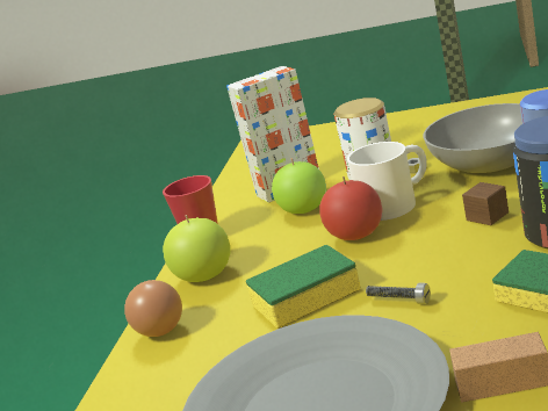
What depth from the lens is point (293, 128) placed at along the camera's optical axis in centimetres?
125.0

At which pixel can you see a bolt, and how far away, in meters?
[402, 293], 0.908 meters

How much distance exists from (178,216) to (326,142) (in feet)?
1.251

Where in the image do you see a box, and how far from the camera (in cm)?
(500, 367), 72.4 cm

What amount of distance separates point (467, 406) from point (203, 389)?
9.98 inches

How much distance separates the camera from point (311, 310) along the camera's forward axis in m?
0.943

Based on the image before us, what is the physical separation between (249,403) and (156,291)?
0.199m

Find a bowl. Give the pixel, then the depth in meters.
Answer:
(476, 135), 1.260 meters

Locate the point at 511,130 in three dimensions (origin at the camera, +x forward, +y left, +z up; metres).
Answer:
(1.239, -0.352, 0.111)

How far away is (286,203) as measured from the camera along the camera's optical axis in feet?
3.842

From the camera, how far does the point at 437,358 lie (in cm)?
77.4

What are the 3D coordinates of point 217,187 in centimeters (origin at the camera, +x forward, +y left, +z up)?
(137.5, 9.0, 2.9)

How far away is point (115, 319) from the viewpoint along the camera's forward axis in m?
2.621

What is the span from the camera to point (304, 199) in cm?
116.2

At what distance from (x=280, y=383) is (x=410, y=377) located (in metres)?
0.132

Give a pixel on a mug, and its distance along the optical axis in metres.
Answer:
(388, 174), 1.090 metres

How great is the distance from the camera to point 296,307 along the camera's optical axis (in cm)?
93.3

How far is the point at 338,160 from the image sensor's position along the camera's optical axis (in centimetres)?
135.5
